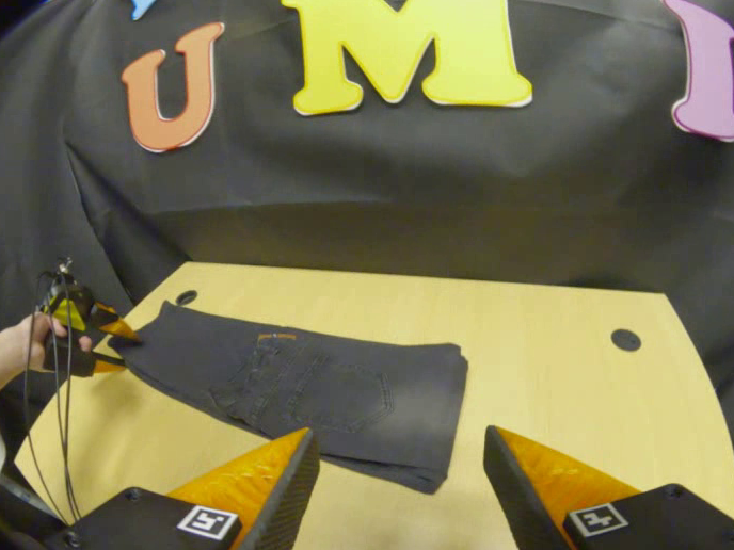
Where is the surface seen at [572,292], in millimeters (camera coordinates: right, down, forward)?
(399, 34, 586)

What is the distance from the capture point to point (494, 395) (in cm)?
43.2

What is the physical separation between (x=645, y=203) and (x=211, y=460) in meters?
0.817

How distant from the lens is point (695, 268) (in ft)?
1.422

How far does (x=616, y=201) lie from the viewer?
1.495 feet

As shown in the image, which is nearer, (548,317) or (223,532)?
(223,532)

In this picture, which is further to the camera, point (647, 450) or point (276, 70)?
point (276, 70)

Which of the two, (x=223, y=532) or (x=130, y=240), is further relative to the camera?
(x=130, y=240)

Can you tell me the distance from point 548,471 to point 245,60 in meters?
0.747

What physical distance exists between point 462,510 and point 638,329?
1.516 ft

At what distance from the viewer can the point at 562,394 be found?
0.405 meters

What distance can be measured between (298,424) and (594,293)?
59.3 cm

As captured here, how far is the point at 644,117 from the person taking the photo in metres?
0.353

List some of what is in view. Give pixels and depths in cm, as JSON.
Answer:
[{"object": "jeans", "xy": [313, 400], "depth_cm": 43.7}, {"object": "table", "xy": [570, 385], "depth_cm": 41.6}]

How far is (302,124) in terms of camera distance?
0.560 meters

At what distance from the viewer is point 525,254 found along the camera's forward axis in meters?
0.581

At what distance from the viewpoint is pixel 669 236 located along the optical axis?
1.433 feet

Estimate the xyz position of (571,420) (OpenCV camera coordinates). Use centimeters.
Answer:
(27.3, 22.2, 36.6)
